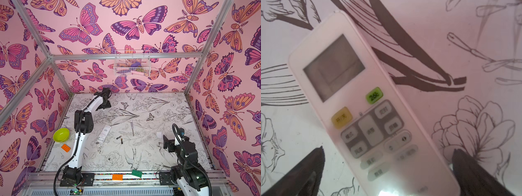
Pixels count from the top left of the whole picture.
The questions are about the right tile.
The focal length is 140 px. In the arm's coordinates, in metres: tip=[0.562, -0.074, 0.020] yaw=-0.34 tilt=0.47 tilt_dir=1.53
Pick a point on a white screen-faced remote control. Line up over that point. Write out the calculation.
White screen-faced remote control: at (368, 107)
Going straight down, the gripper lands at: (385, 158)
Offset right in the image ≈ -0.011 m
Offset up in the image ≈ 0.033 m
Image right, in the arm's axes = (cos(yaw), sin(yaw)) = (cos(-0.34), sin(-0.34)) = (0.943, -0.333)
Image up, in the arm's axes = (-sin(yaw), cos(yaw)) = (0.333, 0.943)
Move = offset right * image right + offset up * image up = -0.011 * (0.943, -0.333) + 0.033 * (0.333, 0.943) = (0.001, 0.035) m
Target = tip + move = (0.562, -0.074) + (0.001, 0.035) = (0.563, -0.039) m
Distance to move = sqrt(0.001^2 + 0.035^2) = 0.035 m
Lined up before moving (within 0.02 m)? 0.035 >= 0.02, so no
